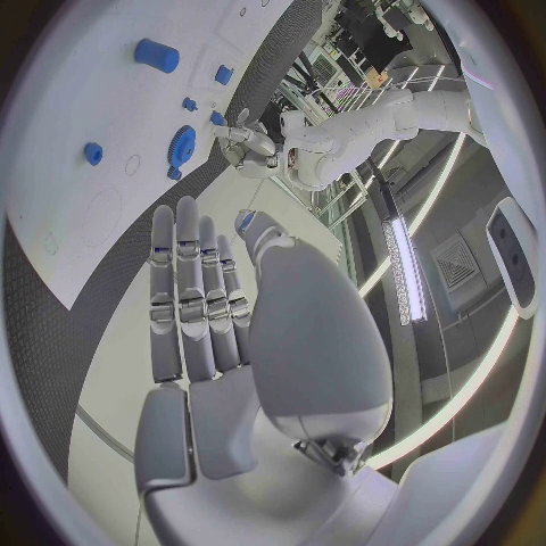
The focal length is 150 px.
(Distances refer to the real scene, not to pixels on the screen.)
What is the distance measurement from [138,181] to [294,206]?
1286mm

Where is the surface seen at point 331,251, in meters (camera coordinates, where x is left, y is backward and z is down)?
(-0.623, -1.436, -0.164)

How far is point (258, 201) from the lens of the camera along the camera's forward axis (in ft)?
4.301

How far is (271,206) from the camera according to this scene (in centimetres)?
131.2

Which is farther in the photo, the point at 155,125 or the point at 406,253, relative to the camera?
the point at 406,253

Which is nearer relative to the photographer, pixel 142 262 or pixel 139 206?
pixel 139 206

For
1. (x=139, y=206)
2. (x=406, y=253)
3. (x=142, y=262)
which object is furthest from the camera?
(x=406, y=253)

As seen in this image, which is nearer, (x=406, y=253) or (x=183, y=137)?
(x=183, y=137)

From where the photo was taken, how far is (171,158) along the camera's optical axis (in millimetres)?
193

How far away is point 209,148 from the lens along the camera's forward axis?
0.332 meters

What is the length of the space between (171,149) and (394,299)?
104.87 inches

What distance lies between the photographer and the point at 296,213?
4.352 ft

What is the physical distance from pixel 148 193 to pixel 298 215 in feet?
4.162

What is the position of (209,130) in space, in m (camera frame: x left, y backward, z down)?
(0.128, -0.269, -0.251)

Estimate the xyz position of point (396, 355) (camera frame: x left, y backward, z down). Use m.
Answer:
(-1.860, -1.655, 0.962)

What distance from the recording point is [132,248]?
0.744 feet

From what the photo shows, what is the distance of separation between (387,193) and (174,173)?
0.822 meters

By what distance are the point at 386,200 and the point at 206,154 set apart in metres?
0.744

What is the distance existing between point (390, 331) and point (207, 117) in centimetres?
271.3

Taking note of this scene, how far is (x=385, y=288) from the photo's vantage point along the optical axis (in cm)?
201.7

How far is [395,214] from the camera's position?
0.531 meters

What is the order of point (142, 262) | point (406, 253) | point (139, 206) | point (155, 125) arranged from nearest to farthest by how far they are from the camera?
point (155, 125), point (139, 206), point (142, 262), point (406, 253)

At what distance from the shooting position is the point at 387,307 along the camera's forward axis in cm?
195.2
